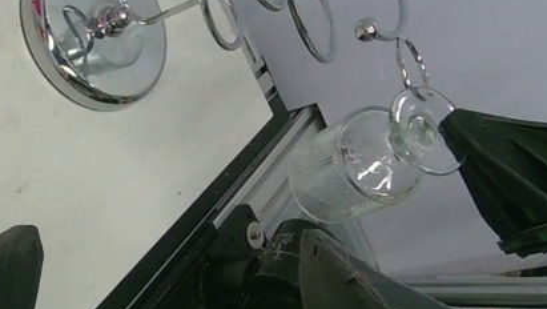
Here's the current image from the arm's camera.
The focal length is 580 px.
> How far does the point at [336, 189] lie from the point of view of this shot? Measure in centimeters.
35.1cm
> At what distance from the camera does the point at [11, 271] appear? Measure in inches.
4.6in
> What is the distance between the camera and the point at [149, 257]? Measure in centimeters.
51.3cm
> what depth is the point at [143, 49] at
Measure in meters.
0.518m
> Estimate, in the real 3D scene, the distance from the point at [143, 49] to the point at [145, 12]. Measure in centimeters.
3.7cm
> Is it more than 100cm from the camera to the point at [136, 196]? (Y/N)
N
